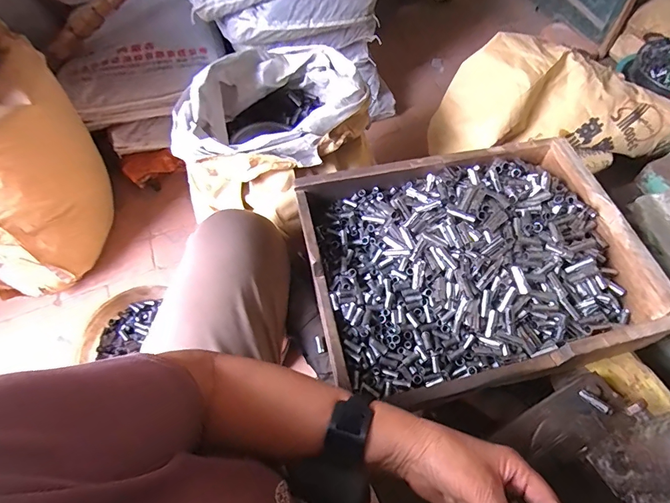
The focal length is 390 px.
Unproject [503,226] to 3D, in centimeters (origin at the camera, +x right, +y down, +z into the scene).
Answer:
(24.0, -3.5, 53.6)

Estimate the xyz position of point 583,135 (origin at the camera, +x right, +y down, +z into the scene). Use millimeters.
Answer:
(541, -252, 806)

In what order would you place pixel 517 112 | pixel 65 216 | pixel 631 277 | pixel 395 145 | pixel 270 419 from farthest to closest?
pixel 395 145
pixel 65 216
pixel 517 112
pixel 631 277
pixel 270 419

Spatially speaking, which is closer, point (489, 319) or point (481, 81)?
point (489, 319)

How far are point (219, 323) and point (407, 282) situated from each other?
263mm

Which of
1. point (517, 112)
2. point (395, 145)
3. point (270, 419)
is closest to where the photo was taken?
point (270, 419)

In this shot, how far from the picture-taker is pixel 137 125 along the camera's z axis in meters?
1.039

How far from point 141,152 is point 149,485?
1021 mm

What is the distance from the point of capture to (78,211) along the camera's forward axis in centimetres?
91.3

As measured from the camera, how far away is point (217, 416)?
34.9 centimetres

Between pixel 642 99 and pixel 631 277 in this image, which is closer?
pixel 631 277

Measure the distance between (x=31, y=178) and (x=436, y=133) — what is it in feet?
2.845

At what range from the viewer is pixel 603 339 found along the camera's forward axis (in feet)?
1.485

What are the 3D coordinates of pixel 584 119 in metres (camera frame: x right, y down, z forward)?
(0.541, -0.286, 0.803)

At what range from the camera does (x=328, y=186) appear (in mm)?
616

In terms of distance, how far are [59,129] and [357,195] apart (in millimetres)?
569

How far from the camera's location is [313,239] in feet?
1.863

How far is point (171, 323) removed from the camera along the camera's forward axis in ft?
1.604

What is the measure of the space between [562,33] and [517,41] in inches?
31.81

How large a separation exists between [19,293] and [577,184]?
3.813 feet

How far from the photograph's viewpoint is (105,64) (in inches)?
35.72

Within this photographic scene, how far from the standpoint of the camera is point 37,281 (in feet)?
2.984

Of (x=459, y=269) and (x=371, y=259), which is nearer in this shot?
(x=459, y=269)
